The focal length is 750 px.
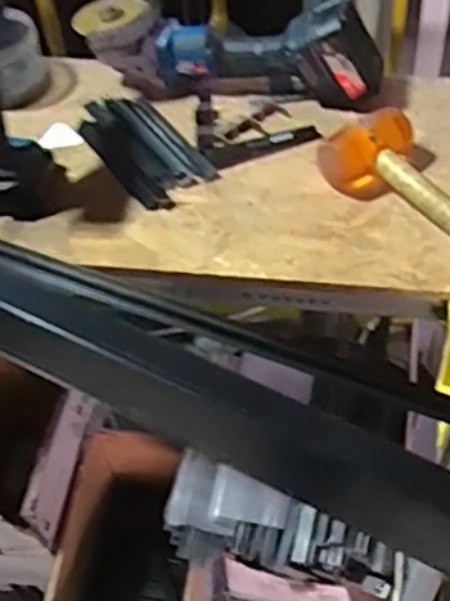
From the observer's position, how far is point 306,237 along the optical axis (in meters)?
0.817

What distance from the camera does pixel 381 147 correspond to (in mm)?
836

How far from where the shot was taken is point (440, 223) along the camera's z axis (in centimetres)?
79.3

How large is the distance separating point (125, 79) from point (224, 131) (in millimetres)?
168

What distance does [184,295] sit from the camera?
80.2 cm

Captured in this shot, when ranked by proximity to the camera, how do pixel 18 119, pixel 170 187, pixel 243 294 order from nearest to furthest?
pixel 243 294, pixel 170 187, pixel 18 119

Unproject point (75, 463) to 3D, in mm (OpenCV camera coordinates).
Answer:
(-243, 266, 1234)

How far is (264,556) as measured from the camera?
1050 millimetres

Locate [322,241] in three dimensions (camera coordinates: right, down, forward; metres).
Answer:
(0.105, -0.064, 0.816)

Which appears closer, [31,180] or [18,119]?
[31,180]

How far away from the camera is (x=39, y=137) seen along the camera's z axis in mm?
969

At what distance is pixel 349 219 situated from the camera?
83.1 cm

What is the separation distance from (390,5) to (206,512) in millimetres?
802

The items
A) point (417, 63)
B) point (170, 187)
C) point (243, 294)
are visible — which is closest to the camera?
point (243, 294)

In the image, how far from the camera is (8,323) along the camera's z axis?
789 millimetres

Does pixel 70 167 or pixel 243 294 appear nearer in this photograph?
pixel 243 294

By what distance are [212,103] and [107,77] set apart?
0.523 ft

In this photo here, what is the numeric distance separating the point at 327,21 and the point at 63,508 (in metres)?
0.820

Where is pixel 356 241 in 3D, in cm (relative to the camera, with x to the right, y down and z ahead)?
(14.3, -6.4, 81.4)

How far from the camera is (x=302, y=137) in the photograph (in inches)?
35.80

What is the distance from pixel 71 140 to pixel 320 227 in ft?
1.160

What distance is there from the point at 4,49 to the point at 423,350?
2.297ft
